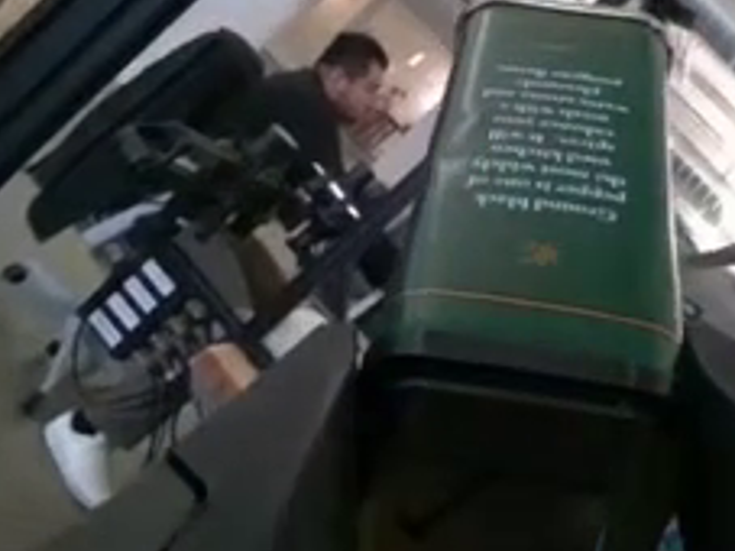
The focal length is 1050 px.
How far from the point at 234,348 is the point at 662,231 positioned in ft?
5.988

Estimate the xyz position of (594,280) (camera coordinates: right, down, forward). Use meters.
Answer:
(0.022, 0.000, 0.103)

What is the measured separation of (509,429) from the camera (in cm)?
9.6

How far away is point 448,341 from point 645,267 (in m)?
0.024

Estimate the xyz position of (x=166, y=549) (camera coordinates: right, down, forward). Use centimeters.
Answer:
(-1.2, 1.6, 6.4)

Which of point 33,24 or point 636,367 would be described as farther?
point 33,24

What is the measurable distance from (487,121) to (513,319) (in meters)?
0.032

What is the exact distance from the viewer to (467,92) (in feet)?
0.417

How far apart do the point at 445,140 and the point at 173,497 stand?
6.1 centimetres

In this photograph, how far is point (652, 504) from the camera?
9.8 centimetres

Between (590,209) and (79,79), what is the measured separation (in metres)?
0.360

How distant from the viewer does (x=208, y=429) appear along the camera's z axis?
0.266ft

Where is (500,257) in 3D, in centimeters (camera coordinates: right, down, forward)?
(1.3, -0.2, 10.4)

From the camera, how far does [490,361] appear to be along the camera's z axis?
9.5 centimetres

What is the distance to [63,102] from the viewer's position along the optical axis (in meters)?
0.435

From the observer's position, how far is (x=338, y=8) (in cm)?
478.0

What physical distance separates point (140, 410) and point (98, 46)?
5.618 ft

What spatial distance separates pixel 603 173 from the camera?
0.382ft

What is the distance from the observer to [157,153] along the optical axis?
5.661ft
